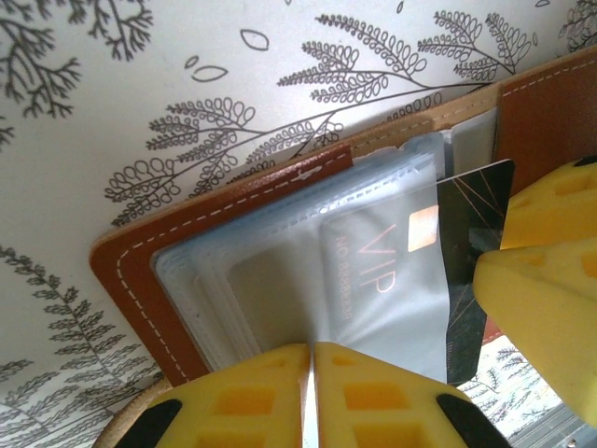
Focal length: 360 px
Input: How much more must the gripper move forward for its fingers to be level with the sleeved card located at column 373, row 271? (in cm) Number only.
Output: 0.6
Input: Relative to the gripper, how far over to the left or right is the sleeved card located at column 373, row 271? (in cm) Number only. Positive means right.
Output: 1.6
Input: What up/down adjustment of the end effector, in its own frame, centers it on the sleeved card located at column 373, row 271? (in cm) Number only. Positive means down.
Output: -2.3
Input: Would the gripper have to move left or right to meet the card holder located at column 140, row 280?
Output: left
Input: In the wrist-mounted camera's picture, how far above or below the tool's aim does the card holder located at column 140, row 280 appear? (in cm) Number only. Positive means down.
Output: -2.9
